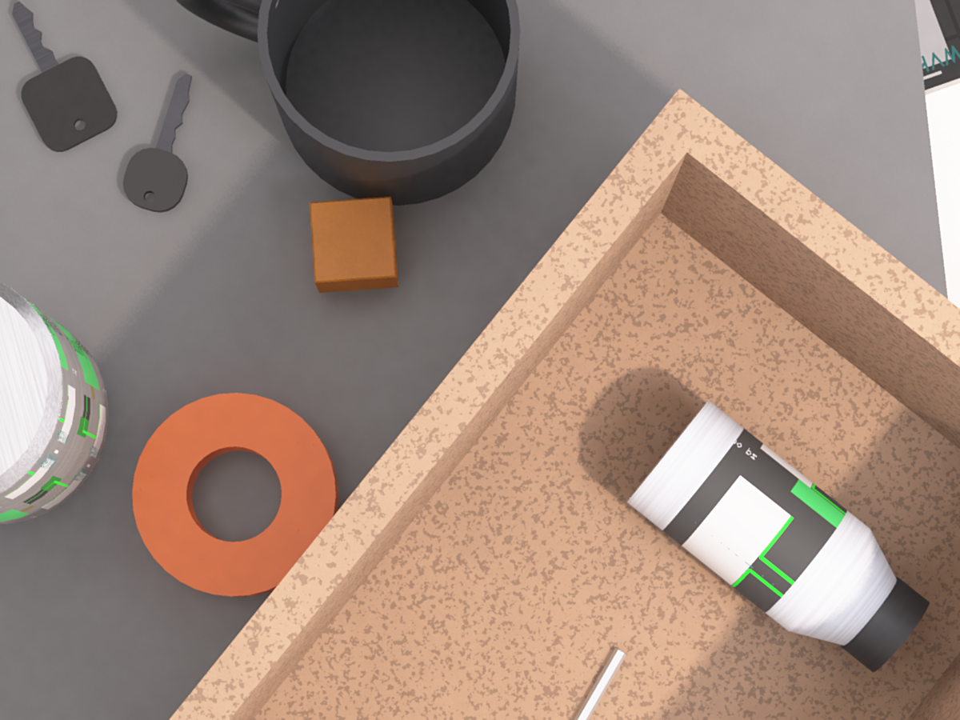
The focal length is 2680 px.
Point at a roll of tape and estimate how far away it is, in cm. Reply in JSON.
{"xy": [181, 468], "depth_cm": 89.7}
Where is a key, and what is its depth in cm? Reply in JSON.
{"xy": [63, 93], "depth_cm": 92.6}
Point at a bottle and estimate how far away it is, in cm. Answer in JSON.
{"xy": [778, 539], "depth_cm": 86.7}
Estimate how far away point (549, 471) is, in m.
0.91
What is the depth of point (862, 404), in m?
0.92
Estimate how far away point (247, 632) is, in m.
0.79
